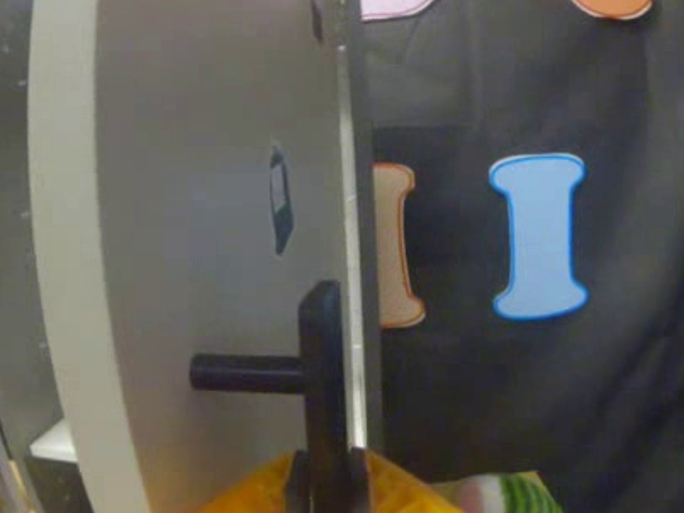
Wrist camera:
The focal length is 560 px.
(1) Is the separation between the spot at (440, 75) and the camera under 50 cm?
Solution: Nope.
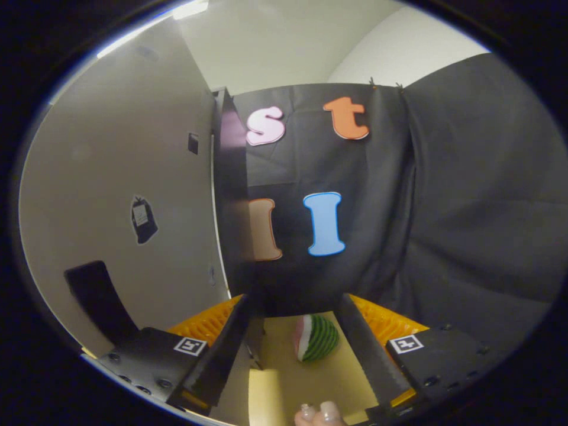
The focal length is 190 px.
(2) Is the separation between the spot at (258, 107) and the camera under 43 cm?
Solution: Nope.
